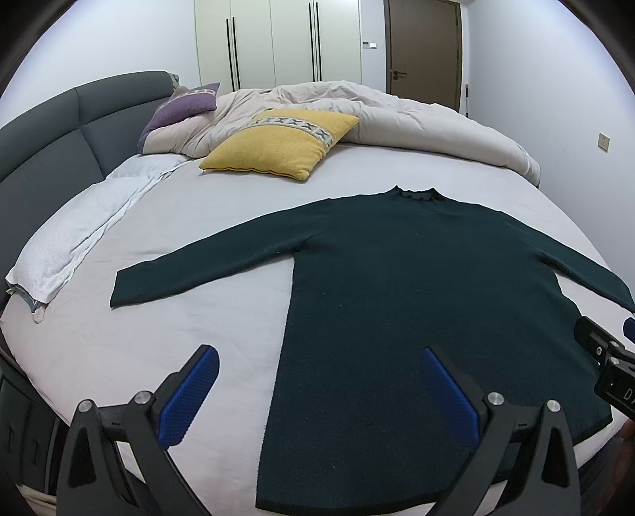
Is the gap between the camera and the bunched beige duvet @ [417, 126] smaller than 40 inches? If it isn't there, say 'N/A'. Yes
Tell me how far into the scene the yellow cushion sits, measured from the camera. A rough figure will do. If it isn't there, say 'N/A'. About 23 inches.
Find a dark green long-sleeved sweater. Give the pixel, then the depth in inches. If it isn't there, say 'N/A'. [389, 286], 12 inches
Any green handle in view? No
